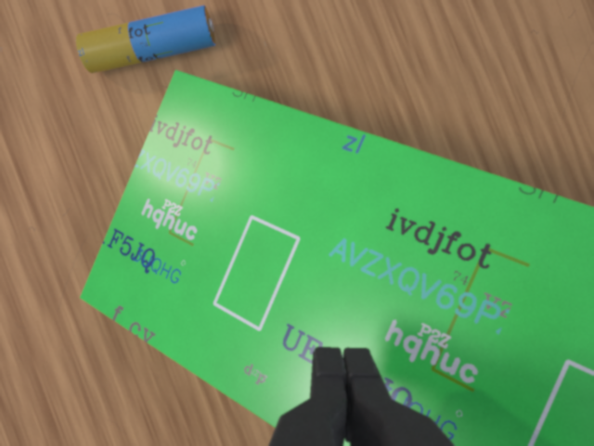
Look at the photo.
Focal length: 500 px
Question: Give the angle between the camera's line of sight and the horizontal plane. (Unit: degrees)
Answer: 87°

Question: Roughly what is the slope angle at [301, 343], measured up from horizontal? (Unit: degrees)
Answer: 23°

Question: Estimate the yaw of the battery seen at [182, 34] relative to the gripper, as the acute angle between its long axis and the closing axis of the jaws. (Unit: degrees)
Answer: 13°

